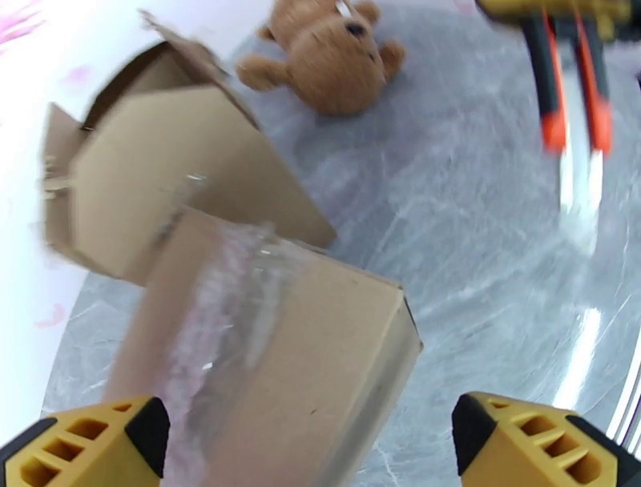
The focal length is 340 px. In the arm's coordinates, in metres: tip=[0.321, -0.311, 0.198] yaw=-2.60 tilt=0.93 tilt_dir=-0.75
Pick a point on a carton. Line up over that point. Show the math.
Carton: pixel (280, 345)
Where the gripper would land: (347, 408)
Gap right in the image ≈ -0.027 m
Gap up in the image ≈ 0.025 m
Image right, in the arm's axes = (cos(yaw), sin(yaw)) = (cos(-2.60), sin(-2.60)) = (-0.857, -0.516)
Image up, in the arm's axes = (-sin(yaw), cos(yaw)) = (0.516, -0.857)
Move = gap right * image right + gap up * image up = -0.027 * (-0.857, -0.516) + 0.025 * (0.516, -0.857) = (0.036, -0.007) m
New position = tip + move = (0.321, -0.311) + (0.036, -0.007) = (0.357, -0.318) m
Length of the move = sqrt(0.036^2 + (-0.007)^2) = 0.037 m
Lined up before the move (within 0.02 m)? 0.037 >= 0.02, so no
